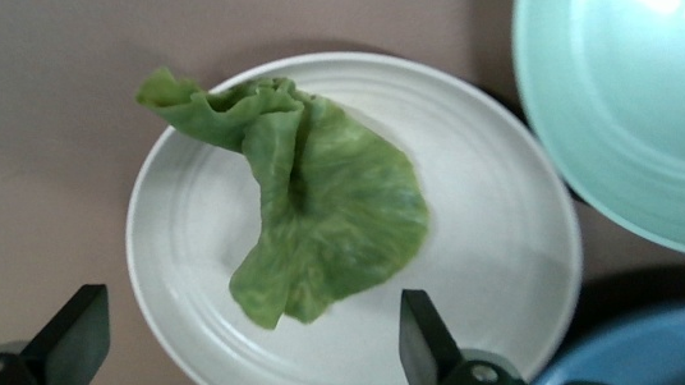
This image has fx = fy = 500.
Along the tool axis, the lettuce sits beyond the tool tip by 6 cm.
Distance from the fingertips to the beige plate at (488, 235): 12 cm.
The lettuce is positioned to the gripper's right.
